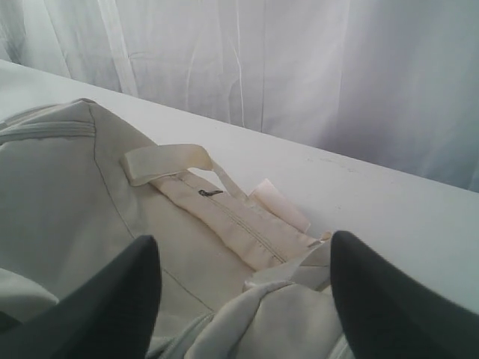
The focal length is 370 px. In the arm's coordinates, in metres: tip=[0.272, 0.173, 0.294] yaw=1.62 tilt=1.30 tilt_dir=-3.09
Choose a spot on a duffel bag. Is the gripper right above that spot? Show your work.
Duffel bag: at (60, 188)
Where the gripper would land: below the image
Gap right in the image ≈ -0.188 m
Gap up in the image ≈ 0.227 m
Image right, in the arm's axes = (cos(yaw), sin(yaw)) = (cos(1.62), sin(1.62)) = (-0.049, 0.999)
Image up, in the arm's axes = (-sin(yaw), cos(yaw)) = (-0.999, -0.049)
Move = gap right * image right + gap up * image up = -0.188 * (-0.049, 0.999) + 0.227 * (-0.999, -0.049) = (-0.218, -0.199) m
Target = tip + move = (0.272, 0.173) + (-0.218, -0.199) = (0.054, -0.026) m
Distance to move = sqrt((-0.218)^2 + (-0.199)^2) = 0.295 m
Lined up (within 0.02 m)? 0.295 >= 0.02, so no
